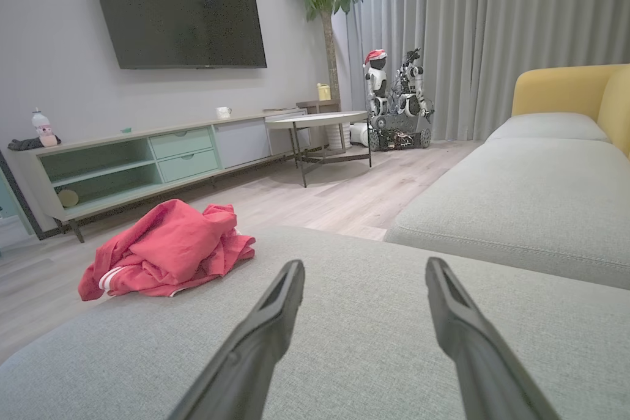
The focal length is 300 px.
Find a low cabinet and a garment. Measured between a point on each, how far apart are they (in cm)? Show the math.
Low cabinet: pixel (146, 159), depth: about 191.1 cm
Garment: pixel (170, 248), depth: about 40.5 cm
Difference in the image plane: about 125.2 cm
Depth difference = 191.1 - 40.5 = 150.6 cm
Total distance = sqrt(difference in the image plane^2 + depth difference^2) = sqrt(125.2^2 + 150.6^2) = 195.8 cm
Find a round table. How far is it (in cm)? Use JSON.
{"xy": [317, 122], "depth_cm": 209.6}
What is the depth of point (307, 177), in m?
2.507
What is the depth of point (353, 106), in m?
4.090
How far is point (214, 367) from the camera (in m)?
0.067
